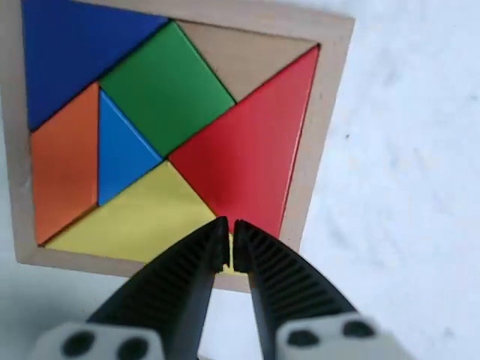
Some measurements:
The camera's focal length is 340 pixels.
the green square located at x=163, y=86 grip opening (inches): 1.4
